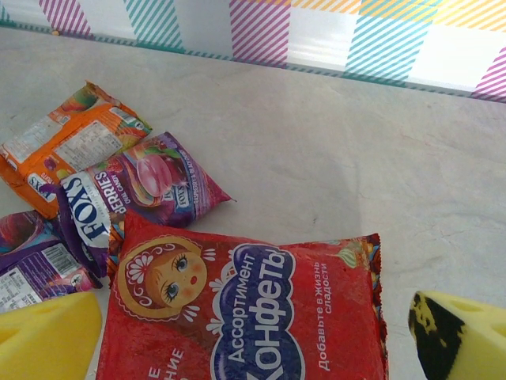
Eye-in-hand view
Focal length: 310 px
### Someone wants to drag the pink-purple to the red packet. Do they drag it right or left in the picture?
right

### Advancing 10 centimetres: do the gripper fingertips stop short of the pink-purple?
yep

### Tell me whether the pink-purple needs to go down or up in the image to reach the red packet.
down

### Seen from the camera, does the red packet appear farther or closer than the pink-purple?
closer

